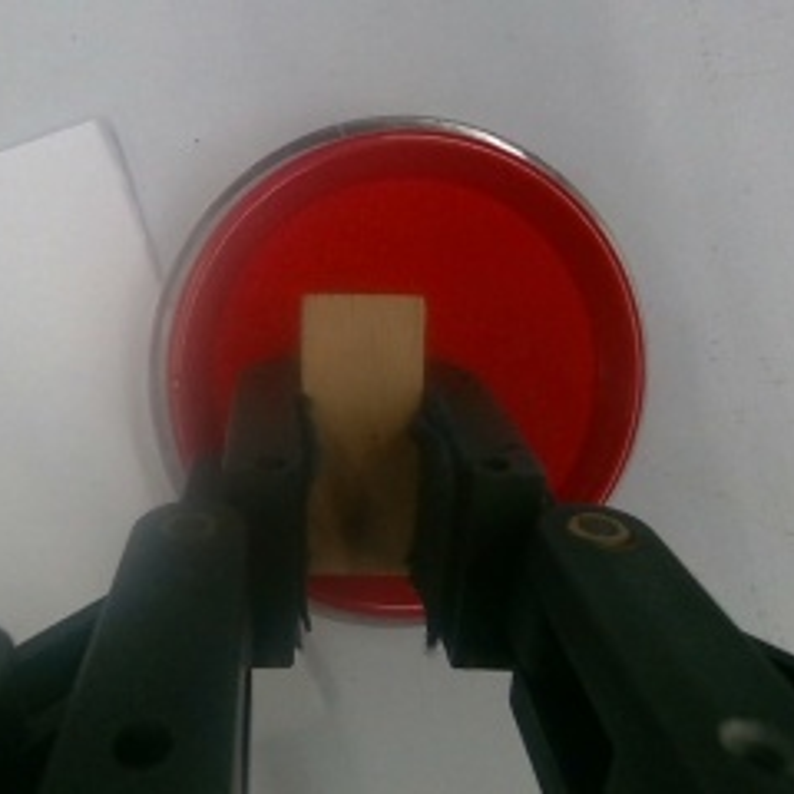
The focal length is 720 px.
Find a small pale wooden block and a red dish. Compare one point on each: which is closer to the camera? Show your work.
Small pale wooden block: at (358, 329), depth ≈ 9.0 cm
Red dish: at (405, 206), depth ≈ 11.1 cm
Compare the depths: 9.0 < 11.1
Answer: small pale wooden block
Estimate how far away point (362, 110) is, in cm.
12.2
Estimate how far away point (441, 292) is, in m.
0.113
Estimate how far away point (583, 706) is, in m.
0.064
